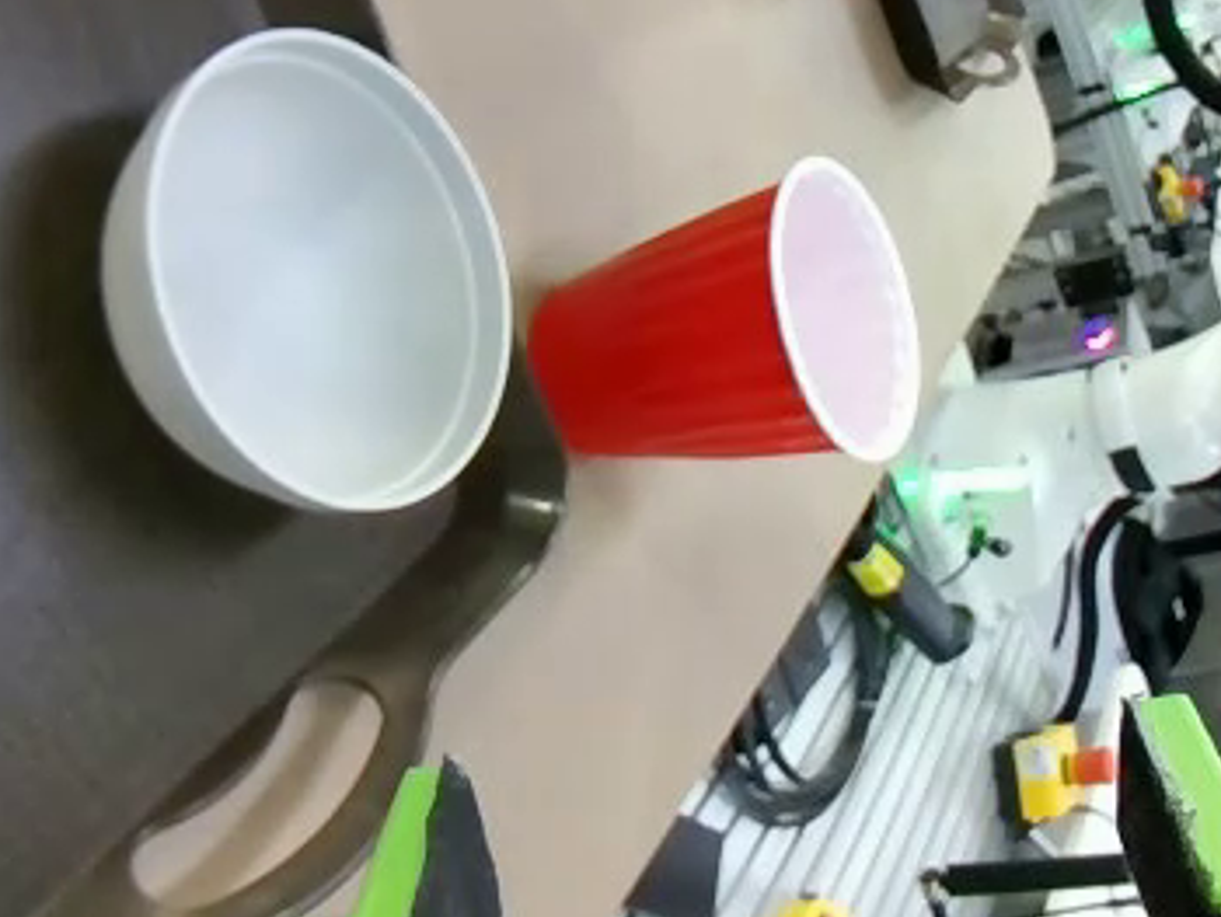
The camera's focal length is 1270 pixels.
If a hook dragged the white bowl near 305,277 horizontally until it lined up with the picture's centre, would it move right or left?
1: right
2: left
1

To tow the white bowl near 305,277 closer to the centre of the photo, which side of it should the rope be tied to, right or left?
1: left
2: right
2

